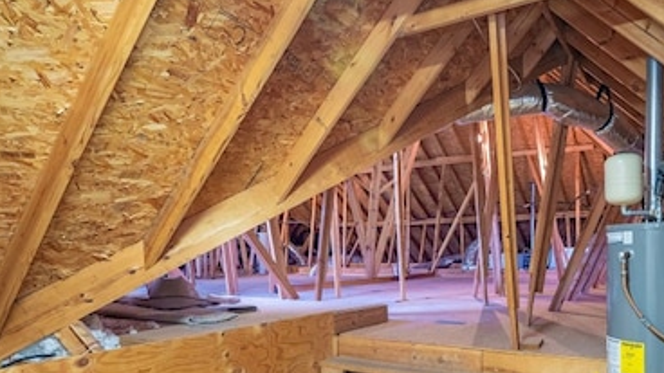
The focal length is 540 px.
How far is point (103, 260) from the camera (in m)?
2.958
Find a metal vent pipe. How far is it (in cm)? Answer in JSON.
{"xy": [654, 137], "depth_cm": 294.9}
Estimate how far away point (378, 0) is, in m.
3.198
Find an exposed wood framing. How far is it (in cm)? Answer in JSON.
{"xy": [91, 107], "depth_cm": 229.7}
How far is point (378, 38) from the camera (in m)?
3.217
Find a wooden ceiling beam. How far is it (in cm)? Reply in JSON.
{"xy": [188, 240], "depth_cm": 318.7}
